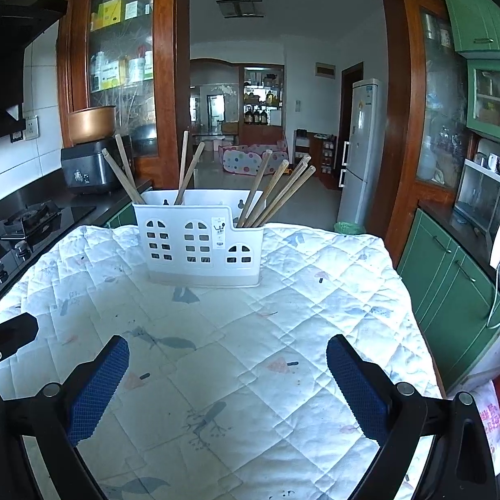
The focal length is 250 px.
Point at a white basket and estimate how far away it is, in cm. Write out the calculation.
Pixel: (191, 243)
Opposite edges: (141, 238), (262, 238)
Apparent size = 262 - 141 = 121 px
Actual size ~ 18.7 cm
Distance from the camera = focal length * actual size / apparent size = 250 * 18.7 / 121 = 38.6 cm
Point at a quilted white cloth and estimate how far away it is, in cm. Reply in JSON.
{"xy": [227, 410], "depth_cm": 23.8}
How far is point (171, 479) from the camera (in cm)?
17.1
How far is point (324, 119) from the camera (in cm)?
352.3
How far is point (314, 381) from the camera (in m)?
0.263
